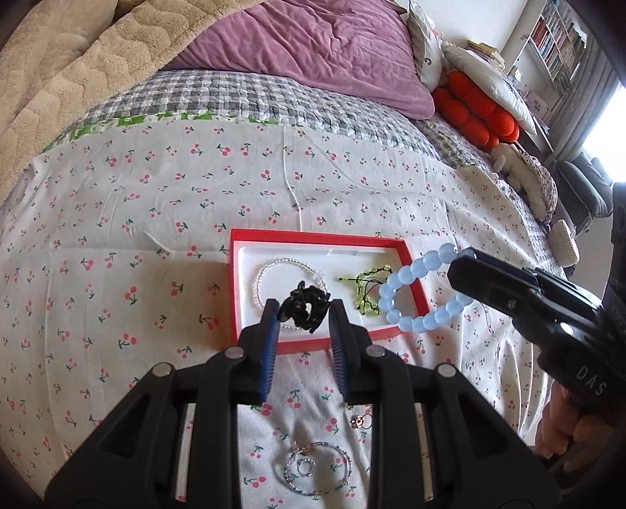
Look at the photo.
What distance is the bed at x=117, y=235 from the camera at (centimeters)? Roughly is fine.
It's 18 centimeters away.
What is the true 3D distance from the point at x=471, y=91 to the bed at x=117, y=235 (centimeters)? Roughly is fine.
Roughly 104 centimeters.
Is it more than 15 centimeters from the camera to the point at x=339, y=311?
nope
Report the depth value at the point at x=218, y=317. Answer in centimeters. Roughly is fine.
About 19 centimeters from the camera.
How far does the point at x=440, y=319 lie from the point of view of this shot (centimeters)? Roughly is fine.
Around 12 centimeters.
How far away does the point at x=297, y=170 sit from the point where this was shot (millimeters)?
It's roughly 323 millimeters from the lens.
